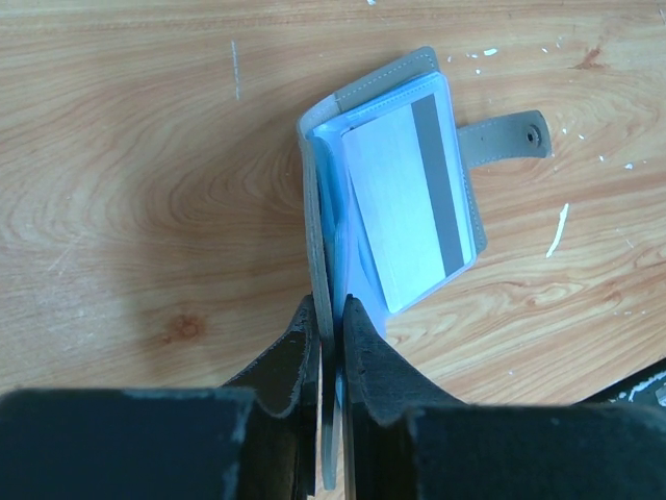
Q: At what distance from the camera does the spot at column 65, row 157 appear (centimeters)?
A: 15.9cm
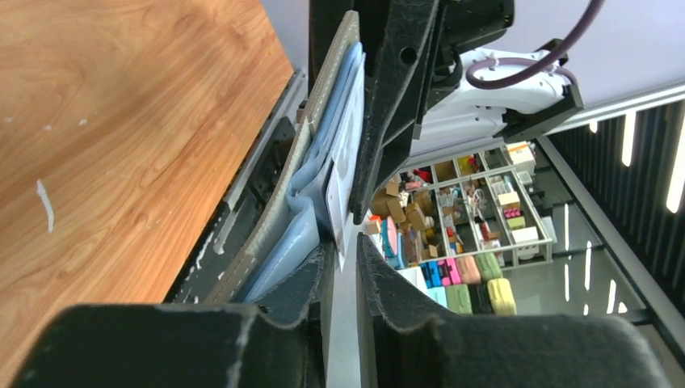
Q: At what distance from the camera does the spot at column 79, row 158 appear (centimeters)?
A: 24.8cm
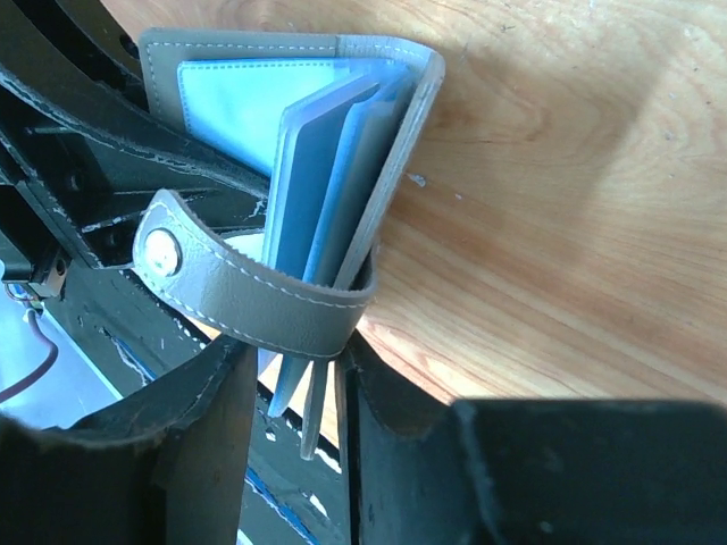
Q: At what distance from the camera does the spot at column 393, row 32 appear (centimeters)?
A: 15.6cm
